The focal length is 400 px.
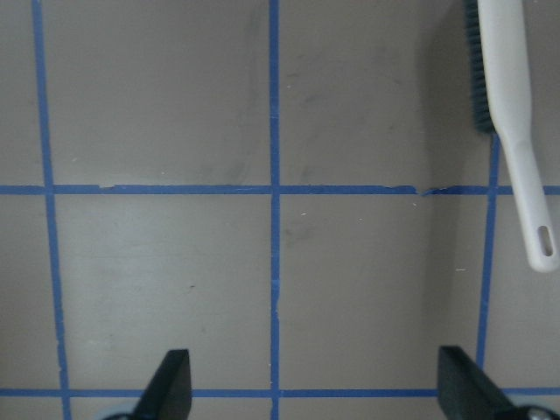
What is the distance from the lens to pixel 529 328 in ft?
1.53

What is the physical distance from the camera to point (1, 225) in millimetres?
442

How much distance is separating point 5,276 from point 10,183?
0.10m

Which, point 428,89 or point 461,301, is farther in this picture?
point 461,301

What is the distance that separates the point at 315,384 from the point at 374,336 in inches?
3.52

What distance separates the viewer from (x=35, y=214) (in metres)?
0.44

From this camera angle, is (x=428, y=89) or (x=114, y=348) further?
(x=114, y=348)

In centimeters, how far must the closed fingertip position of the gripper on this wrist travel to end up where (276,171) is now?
29.6

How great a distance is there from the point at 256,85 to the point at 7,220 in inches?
12.20

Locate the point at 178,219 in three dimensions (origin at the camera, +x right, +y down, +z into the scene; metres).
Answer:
(-0.116, 0.013, 0.444)

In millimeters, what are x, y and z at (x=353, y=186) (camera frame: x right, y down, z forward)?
(75, -22, 441)

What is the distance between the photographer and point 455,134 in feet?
1.43

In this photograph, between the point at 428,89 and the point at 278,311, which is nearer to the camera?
the point at 428,89

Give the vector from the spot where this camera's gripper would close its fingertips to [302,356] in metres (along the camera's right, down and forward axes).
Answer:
(0.009, 0.113, 0.309)

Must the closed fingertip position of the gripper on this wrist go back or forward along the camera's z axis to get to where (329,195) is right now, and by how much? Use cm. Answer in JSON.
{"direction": "forward", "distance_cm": 28.3}

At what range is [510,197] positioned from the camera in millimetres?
445

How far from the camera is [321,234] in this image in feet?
1.47

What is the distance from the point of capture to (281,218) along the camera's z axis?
445mm

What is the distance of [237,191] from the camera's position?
0.44 meters

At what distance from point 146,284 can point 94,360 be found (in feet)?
0.37

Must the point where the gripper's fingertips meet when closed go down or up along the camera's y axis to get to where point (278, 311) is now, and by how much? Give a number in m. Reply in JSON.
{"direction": "down", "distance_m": 0.058}

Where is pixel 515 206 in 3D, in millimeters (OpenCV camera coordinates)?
(255, -1, 446)

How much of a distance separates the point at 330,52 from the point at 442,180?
0.18m

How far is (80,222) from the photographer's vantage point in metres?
0.44

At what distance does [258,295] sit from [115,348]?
177mm
